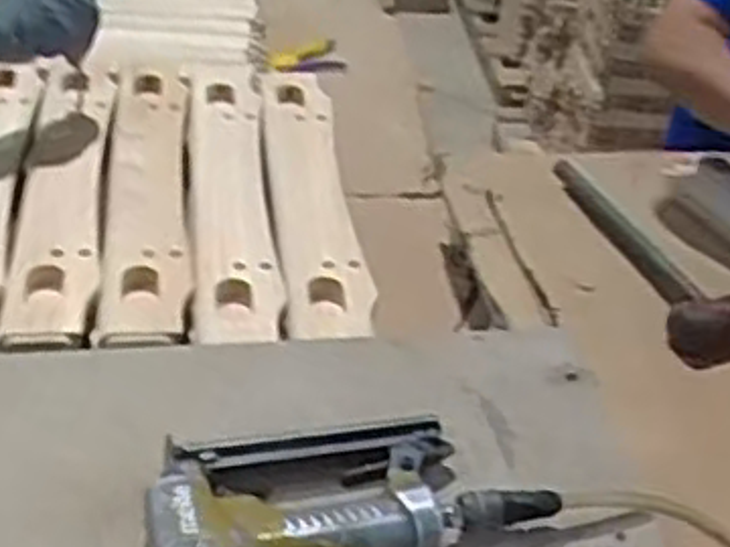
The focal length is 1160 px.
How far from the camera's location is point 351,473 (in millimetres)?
724

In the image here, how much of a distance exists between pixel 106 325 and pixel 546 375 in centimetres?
34.8

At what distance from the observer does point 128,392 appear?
0.800 metres

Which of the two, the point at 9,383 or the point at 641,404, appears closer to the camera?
the point at 9,383

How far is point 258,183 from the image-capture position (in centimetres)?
116.9

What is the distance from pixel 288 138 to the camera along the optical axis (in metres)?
1.234

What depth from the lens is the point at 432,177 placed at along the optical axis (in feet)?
4.933

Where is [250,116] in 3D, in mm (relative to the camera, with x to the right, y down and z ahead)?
(-124, -170, 1264)

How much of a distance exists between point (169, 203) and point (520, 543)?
20.73 inches

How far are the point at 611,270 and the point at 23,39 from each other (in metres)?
0.609

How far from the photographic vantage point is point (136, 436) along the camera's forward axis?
76.6 centimetres

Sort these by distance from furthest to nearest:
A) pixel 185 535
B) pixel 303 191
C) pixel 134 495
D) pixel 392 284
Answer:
pixel 392 284, pixel 303 191, pixel 134 495, pixel 185 535

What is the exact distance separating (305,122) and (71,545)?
2.138ft

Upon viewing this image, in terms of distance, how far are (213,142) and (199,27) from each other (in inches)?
17.15

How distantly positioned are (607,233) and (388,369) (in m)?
0.495

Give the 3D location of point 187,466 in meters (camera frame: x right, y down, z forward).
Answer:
(-0.106, 0.116, 0.702)

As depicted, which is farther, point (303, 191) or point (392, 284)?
point (392, 284)

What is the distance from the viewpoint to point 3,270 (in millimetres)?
966

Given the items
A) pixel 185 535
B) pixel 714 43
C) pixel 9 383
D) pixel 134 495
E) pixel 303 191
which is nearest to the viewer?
pixel 185 535

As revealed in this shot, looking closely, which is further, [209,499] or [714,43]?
[714,43]

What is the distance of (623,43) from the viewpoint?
2224 mm

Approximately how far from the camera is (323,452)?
0.730 metres

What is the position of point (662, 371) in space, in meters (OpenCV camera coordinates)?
(0.271, 0.090, 1.054)
